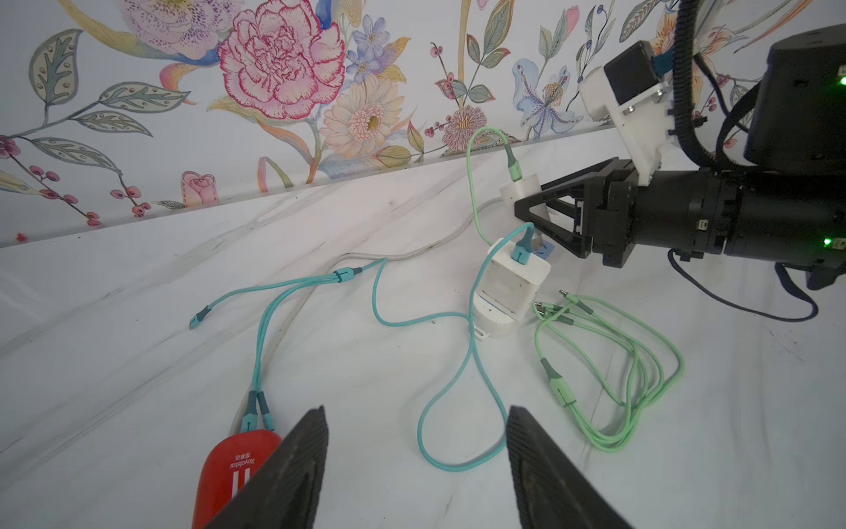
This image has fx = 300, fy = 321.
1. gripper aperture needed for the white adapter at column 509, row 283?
50 mm.
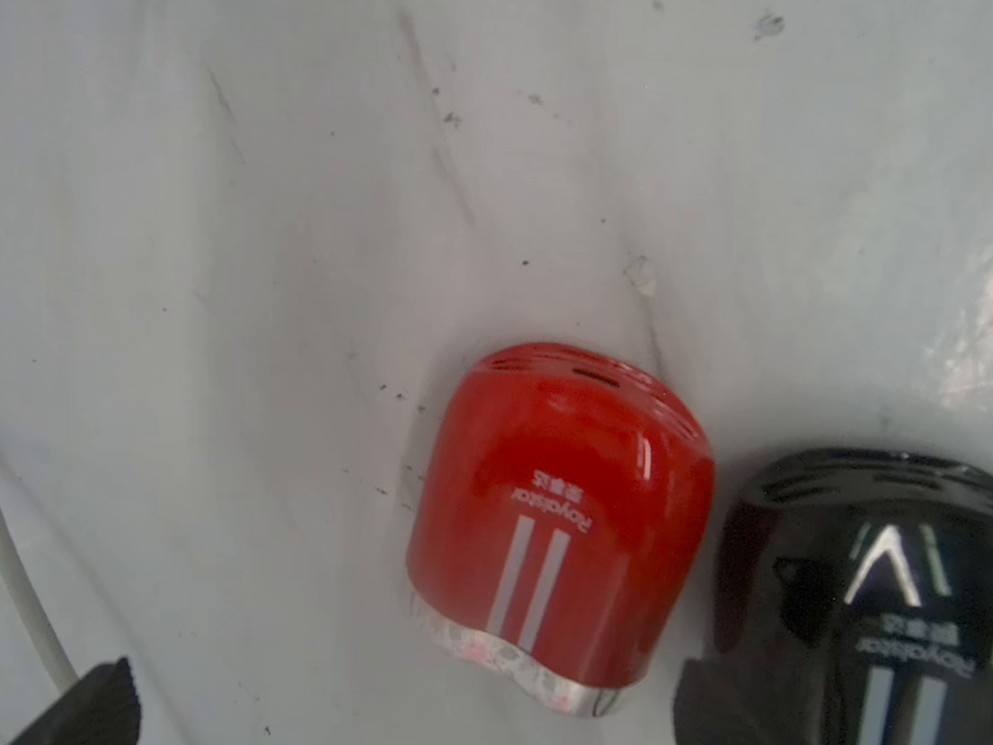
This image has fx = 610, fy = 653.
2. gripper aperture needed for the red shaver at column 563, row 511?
55 mm.
